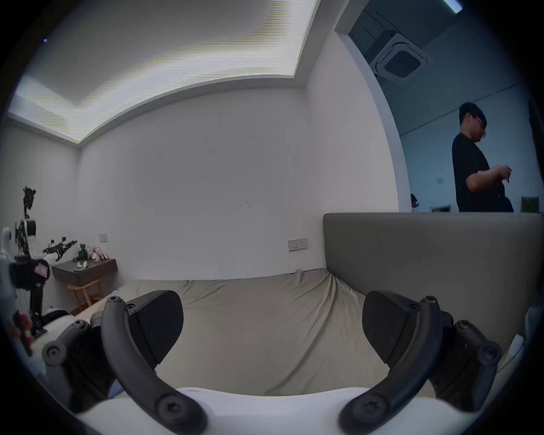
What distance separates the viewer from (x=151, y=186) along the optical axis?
1.296 metres

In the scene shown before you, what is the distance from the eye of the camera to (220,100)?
1.231 meters

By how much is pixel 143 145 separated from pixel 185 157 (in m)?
0.654

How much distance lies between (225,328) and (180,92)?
6.445ft

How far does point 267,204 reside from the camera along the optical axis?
4.291 ft

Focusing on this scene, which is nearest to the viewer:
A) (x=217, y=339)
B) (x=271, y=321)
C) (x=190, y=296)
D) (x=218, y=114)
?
(x=217, y=339)

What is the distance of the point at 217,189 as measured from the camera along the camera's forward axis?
4.236ft

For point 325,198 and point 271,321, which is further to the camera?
point 325,198

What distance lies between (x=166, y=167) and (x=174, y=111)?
622 mm

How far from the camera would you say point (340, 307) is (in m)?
0.733

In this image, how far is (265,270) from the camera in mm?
1348

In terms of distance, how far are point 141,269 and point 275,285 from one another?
1.503 m

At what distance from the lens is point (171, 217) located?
4.296 feet

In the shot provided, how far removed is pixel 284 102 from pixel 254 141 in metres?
0.484

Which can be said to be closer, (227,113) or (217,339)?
(217,339)

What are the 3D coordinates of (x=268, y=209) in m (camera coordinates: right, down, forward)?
(-0.030, -0.072, 1.311)

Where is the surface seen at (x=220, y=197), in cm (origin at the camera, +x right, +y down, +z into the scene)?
(-43.3, -16.9, 129.7)

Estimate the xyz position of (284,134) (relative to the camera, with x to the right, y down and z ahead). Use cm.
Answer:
(10.4, -71.5, 126.0)

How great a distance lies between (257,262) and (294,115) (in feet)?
4.383

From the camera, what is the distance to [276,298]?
0.958 metres

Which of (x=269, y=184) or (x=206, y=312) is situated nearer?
(x=206, y=312)

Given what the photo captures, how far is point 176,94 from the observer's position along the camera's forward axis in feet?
3.624

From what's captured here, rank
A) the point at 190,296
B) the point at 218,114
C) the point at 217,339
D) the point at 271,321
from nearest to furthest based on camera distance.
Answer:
1. the point at 217,339
2. the point at 271,321
3. the point at 190,296
4. the point at 218,114
